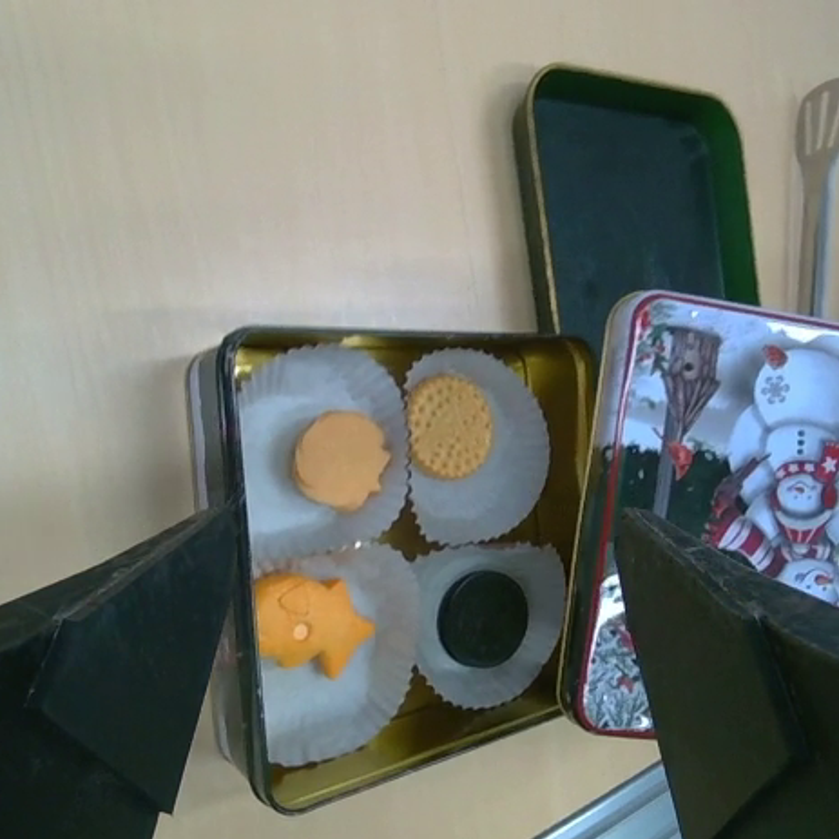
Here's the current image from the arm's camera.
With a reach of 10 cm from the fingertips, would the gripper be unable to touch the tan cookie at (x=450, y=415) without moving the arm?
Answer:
Yes
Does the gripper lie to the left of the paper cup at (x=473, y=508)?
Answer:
Yes
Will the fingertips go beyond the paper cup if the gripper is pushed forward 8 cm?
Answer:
No
